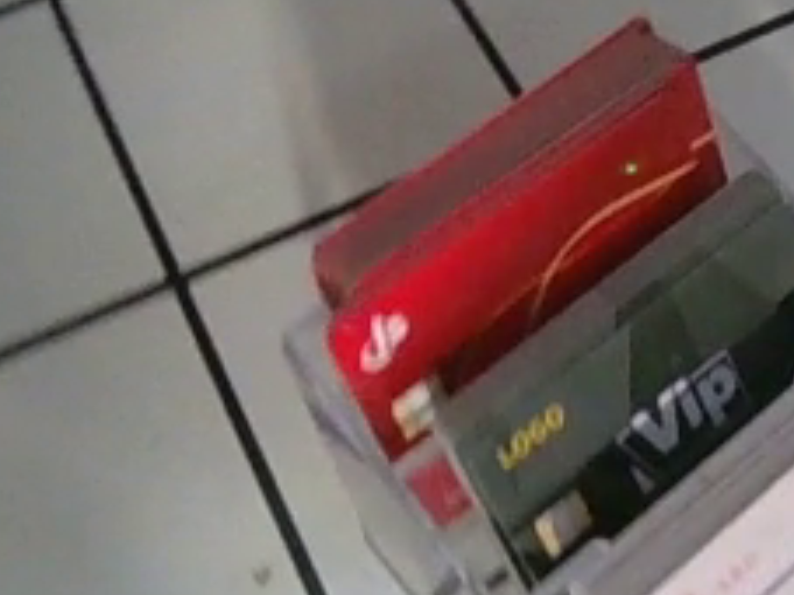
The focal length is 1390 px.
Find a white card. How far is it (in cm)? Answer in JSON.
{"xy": [771, 544], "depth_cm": 26.1}
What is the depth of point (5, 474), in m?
0.312
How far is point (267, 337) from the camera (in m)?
0.330
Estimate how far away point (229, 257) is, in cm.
34.1
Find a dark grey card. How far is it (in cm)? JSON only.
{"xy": [666, 369], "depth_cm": 27.1}
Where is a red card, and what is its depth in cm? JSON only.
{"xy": [505, 225], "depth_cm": 26.0}
